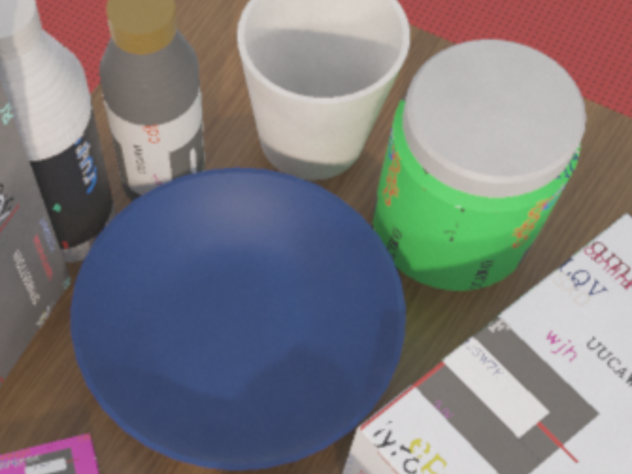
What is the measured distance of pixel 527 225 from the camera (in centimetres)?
46.6

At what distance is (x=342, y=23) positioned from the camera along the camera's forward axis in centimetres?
52.9

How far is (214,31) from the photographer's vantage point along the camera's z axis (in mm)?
595

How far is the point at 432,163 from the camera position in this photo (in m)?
0.437

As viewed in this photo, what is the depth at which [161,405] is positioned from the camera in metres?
0.463

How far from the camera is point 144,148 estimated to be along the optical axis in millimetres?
477

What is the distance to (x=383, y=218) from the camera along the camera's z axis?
0.502m

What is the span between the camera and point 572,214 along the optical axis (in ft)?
1.787
